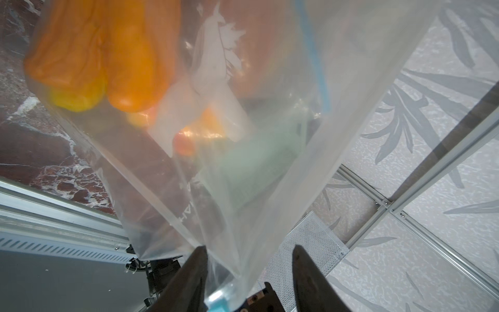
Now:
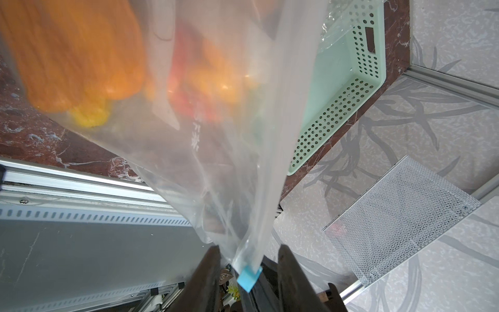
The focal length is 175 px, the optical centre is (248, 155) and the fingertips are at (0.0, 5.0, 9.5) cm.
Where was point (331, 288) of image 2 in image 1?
[267, 287]
